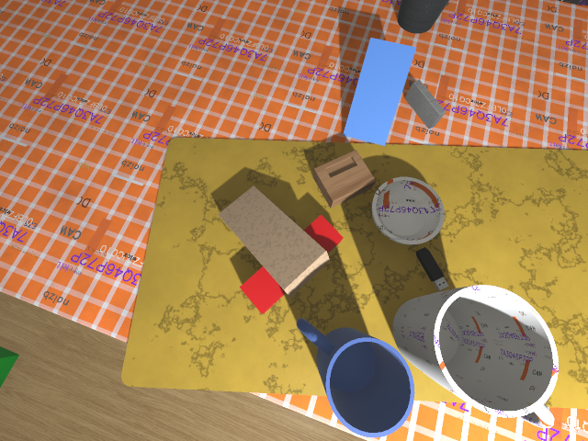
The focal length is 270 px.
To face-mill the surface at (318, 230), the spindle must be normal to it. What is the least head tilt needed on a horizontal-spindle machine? 90 deg
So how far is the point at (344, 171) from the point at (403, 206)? 0.088 meters
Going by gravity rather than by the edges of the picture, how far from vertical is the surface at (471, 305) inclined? 4 deg
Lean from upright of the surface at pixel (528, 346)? 2 deg
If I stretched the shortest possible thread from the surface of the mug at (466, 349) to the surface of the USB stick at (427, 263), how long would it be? 0.011 meters
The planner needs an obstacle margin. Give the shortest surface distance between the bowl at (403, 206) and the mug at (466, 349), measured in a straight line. 0.056 meters
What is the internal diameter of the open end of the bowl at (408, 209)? 0.076 meters
